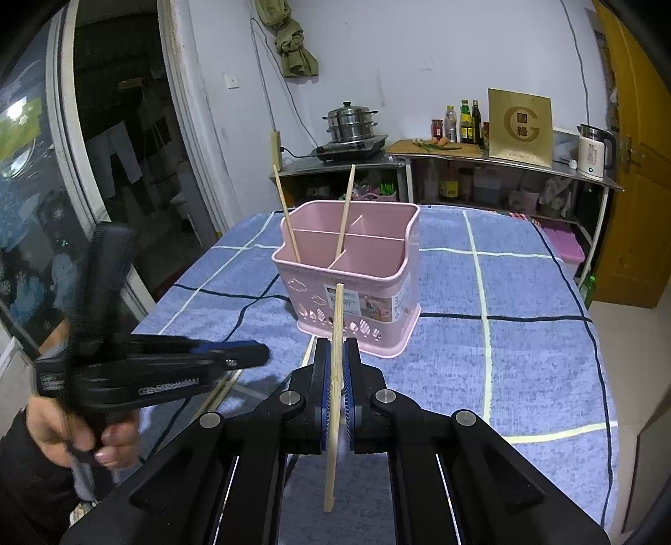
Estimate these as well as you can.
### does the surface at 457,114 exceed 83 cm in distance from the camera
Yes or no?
Yes

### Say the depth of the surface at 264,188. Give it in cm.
132.5 cm

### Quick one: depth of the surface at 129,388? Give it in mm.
88 mm

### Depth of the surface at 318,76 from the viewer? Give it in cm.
127.8 cm

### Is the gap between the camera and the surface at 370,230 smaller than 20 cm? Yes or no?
No

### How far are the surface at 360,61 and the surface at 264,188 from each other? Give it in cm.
99.5 cm

